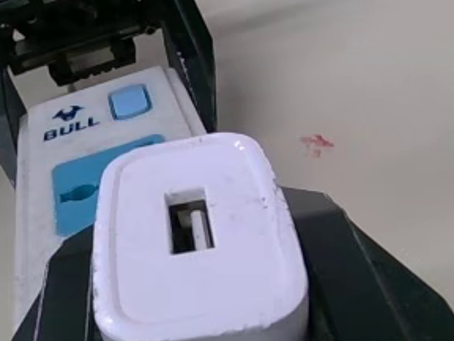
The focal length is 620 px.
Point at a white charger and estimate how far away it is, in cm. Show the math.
Pixel: (199, 272)
Opposite edges: (103, 333), (307, 313)
Apparent span = √((307 − 103)² + (333 − 313)²) = 205 px
True span ≈ 2.1 cm
Distance = focal length × true span ÷ apparent span = 620 × 2.1 ÷ 205 = 6.4 cm
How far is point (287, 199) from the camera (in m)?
0.09
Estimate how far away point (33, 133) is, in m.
0.19
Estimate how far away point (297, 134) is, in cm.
21.2
